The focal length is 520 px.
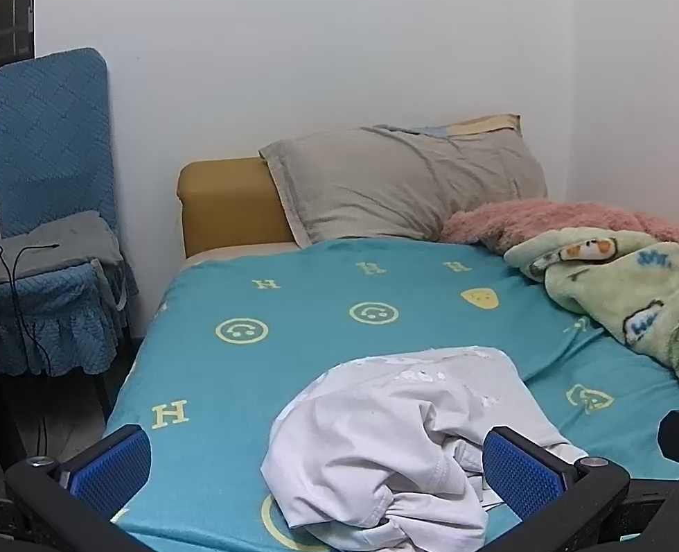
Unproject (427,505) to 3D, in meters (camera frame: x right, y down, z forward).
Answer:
(0.065, 0.167, 0.349)

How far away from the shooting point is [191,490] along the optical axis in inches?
17.65

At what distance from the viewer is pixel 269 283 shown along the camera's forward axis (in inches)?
37.23

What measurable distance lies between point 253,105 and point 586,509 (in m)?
1.41

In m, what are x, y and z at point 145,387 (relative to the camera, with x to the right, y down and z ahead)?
(-0.254, 0.145, 0.633)

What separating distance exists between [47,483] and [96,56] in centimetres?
150.0

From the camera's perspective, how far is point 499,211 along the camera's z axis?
3.617 ft

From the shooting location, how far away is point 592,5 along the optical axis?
3.914 ft

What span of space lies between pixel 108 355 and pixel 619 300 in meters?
1.04

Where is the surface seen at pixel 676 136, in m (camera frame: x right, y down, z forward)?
(0.761, -0.324, 0.959)

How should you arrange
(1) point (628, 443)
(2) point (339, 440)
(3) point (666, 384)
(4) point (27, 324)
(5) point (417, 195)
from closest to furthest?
(2) point (339, 440), (1) point (628, 443), (3) point (666, 384), (4) point (27, 324), (5) point (417, 195)

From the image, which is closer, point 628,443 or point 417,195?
point 628,443

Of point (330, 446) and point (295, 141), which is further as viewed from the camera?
point (295, 141)

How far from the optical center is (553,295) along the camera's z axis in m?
0.85

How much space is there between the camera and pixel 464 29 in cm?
132.7

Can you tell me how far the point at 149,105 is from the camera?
133.9cm

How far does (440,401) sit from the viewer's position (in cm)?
41.6

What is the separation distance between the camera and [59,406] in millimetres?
1245

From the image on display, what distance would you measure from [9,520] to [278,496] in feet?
1.09

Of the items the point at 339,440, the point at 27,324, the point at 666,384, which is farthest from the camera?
the point at 27,324

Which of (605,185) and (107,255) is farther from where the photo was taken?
(605,185)

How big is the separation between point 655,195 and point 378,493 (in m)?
1.07

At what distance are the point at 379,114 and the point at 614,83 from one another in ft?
2.16
